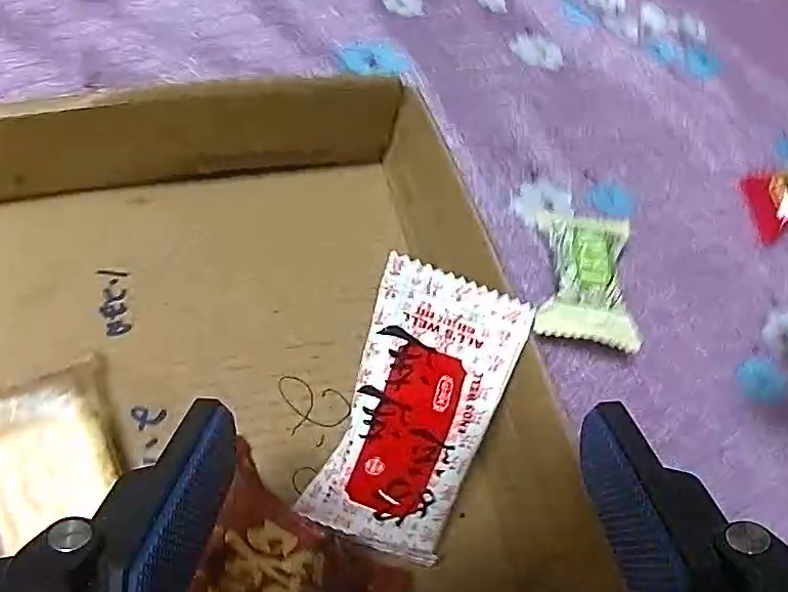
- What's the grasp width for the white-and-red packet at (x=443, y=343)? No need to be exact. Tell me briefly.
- 3 centimeters wide.
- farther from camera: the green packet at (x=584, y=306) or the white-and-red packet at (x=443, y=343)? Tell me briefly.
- Probably the green packet.
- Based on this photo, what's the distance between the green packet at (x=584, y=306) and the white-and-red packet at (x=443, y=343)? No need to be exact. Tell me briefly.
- roughly 6 centimeters
